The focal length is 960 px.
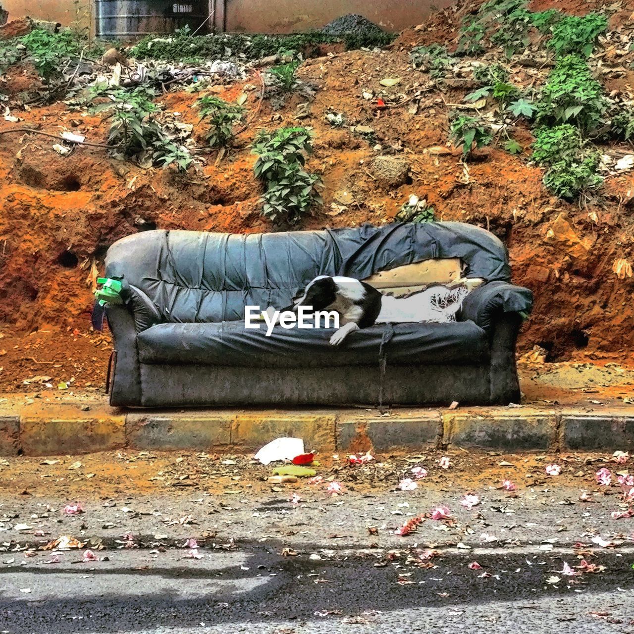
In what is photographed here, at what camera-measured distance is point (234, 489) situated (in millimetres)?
5438

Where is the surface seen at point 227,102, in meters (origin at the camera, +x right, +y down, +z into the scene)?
(-0.87, -2.09, 9.41)

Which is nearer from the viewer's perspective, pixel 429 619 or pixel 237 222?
pixel 429 619

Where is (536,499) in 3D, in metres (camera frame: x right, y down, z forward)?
(1.18, 0.98, 5.18)

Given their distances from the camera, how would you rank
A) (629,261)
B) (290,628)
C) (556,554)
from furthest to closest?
1. (629,261)
2. (556,554)
3. (290,628)

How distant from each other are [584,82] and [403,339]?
4170mm

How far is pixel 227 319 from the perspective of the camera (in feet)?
22.7

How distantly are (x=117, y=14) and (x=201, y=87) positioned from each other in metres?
2.28

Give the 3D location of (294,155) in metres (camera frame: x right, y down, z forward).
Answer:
(-0.19, -1.40, 8.32)

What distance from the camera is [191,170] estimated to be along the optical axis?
866 centimetres

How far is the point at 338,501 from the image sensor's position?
203 inches

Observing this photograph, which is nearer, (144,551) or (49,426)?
(144,551)

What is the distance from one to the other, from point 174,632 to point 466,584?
1213 mm

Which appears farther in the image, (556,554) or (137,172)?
(137,172)

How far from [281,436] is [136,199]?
10.3 feet

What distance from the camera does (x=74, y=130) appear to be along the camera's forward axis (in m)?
9.02

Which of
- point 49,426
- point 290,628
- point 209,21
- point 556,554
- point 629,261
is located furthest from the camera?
point 209,21

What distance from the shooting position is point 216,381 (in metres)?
6.29

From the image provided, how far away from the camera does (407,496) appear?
5.25 metres

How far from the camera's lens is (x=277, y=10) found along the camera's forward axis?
39.1ft

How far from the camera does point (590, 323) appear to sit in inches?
326

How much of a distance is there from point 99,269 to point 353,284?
2721 millimetres

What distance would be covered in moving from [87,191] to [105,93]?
4.49 feet
